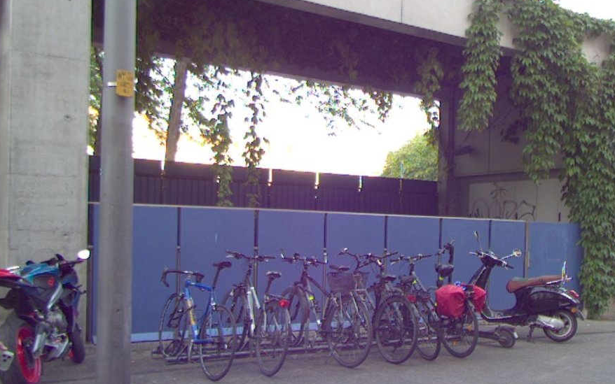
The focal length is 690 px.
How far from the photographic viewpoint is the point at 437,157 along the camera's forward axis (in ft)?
49.7

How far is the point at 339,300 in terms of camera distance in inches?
280

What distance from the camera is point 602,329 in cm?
969

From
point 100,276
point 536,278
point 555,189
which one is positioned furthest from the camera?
point 555,189

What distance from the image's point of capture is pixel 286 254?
7740 millimetres

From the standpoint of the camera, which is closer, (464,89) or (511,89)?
(464,89)

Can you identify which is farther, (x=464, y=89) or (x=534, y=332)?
(x=464, y=89)

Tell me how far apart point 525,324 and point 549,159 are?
325 centimetres

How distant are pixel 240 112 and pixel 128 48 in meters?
5.10

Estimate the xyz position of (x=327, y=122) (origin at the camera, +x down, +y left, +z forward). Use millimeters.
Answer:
(-2030, -652, 21340)

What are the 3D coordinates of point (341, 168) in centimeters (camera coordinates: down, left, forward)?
(-43, -70, 1380)

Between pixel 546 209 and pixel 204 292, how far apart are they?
835 centimetres

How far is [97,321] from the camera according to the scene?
5.51m

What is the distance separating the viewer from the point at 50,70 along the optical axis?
7.35m

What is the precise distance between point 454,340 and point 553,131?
5614 millimetres

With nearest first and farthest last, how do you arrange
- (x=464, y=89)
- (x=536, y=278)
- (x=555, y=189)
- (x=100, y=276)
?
(x=100, y=276) < (x=536, y=278) < (x=464, y=89) < (x=555, y=189)

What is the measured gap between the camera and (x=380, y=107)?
1457 centimetres

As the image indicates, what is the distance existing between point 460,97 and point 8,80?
6.18 m

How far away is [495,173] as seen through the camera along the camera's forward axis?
46.2 feet

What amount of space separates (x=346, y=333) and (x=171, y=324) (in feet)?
6.39

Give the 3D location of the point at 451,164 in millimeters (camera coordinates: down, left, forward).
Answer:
(-567, -3132, 14866)

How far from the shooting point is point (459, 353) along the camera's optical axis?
753cm

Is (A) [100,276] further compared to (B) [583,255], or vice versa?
(B) [583,255]
